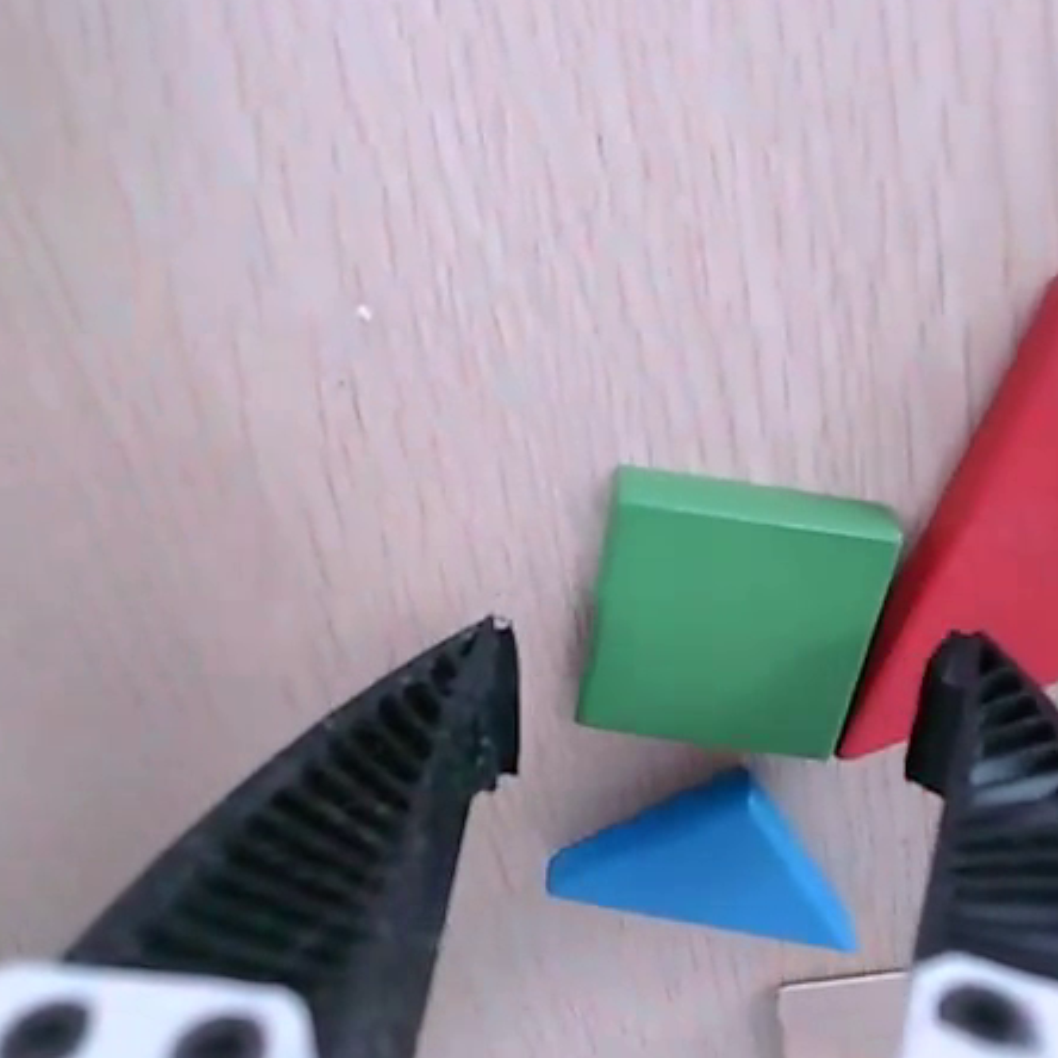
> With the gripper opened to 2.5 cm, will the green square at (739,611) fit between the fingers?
no
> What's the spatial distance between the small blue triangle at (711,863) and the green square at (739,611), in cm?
Close to 4.2 cm.
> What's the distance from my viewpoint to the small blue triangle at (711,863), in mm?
Looks like 156 mm.
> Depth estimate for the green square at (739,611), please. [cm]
Depth: 13.7 cm.
